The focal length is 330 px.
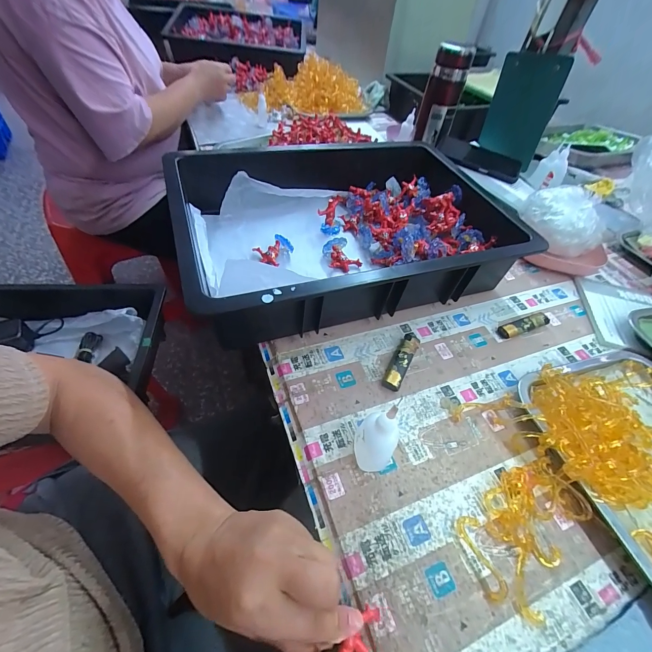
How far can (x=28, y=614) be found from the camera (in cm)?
23.4

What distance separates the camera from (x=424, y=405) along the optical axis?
355mm

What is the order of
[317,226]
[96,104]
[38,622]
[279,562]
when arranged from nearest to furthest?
[279,562] → [38,622] → [317,226] → [96,104]

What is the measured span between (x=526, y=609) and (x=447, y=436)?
13.8 cm

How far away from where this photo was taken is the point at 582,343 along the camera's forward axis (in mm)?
437

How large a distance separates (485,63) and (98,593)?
1634 mm

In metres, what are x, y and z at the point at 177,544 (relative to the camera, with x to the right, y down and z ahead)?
(-0.109, 0.161, 0.240)

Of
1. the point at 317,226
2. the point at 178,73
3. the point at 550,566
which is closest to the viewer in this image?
the point at 550,566

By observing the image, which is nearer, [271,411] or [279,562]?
[279,562]

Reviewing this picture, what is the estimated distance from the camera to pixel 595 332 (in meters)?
0.449

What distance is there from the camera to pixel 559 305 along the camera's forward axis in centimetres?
47.8

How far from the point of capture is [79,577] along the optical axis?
0.934 feet

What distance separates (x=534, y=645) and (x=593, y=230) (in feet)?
1.720

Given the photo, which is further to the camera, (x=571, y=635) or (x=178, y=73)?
(x=178, y=73)

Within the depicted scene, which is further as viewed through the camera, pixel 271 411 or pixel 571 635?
pixel 271 411

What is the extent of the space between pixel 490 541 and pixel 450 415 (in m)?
0.113

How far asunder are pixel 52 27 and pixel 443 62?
0.685 m

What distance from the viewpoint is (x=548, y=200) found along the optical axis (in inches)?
19.75

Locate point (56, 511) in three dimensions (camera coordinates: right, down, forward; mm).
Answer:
(-277, 190, 335)

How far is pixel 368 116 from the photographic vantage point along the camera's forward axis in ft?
3.163

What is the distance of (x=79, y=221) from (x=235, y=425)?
71.8cm

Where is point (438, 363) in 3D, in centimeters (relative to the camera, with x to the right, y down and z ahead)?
(13.6, 4.6, 39.4)

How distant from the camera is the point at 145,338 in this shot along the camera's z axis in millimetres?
581
